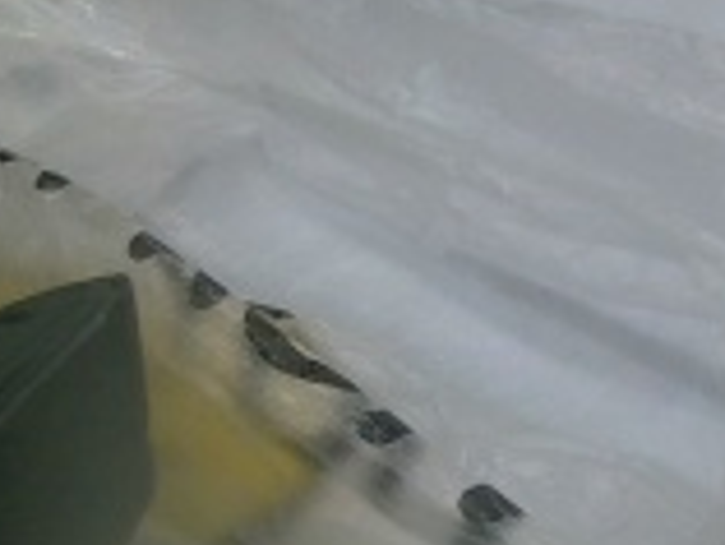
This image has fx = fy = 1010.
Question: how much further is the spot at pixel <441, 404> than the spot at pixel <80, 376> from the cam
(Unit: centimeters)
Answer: Roughly 14.8 cm farther from the camera.

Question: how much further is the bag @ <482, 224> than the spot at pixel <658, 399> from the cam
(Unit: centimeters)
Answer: Roughly 6.5 cm farther from the camera.

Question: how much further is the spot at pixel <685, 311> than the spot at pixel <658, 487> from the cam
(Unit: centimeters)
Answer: Roughly 4.3 cm farther from the camera.

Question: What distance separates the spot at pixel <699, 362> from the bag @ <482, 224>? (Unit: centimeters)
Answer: Straight line: 8.1 cm.

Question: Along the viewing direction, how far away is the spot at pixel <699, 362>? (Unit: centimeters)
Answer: Maybe 23.2 cm.

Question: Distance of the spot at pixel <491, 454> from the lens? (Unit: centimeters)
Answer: It's roughly 21.6 cm from the lens.

